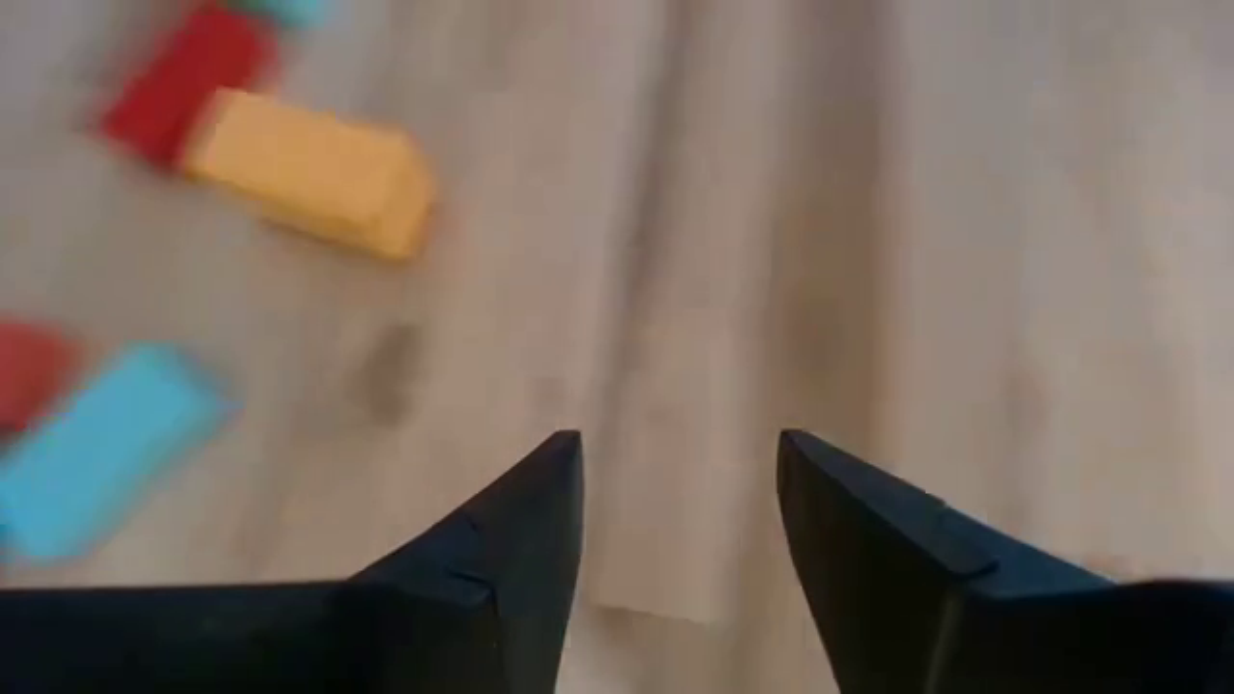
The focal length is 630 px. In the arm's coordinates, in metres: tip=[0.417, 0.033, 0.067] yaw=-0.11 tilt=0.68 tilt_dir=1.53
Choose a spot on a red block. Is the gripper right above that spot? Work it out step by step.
Red block: at (216, 54)
Spot straight below the gripper: (682, 495)
Gap right in the picture ≈ -0.154 m
Gap up in the picture ≈ 0.144 m
Picture right, in the arm's axes = (cos(yaw), sin(yaw)) = (cos(-0.11), sin(-0.11)) = (0.994, -0.110)
Picture up, in the arm's axes = (-sin(yaw), cos(yaw)) = (0.110, 0.994)
Move = gap right × picture right + gap up × picture up = -0.154 × (0.994, -0.110) + 0.144 × (0.110, 0.994) = (-0.137, 0.160) m
Target = tip + move = (0.417, 0.033) + (-0.137, 0.160) = (0.280, 0.193) m
Distance to move = √((-0.137)² + 0.160²) = 0.211 m
Lined up (within 0.02 m)? 0.211 ≥ 0.02, so no
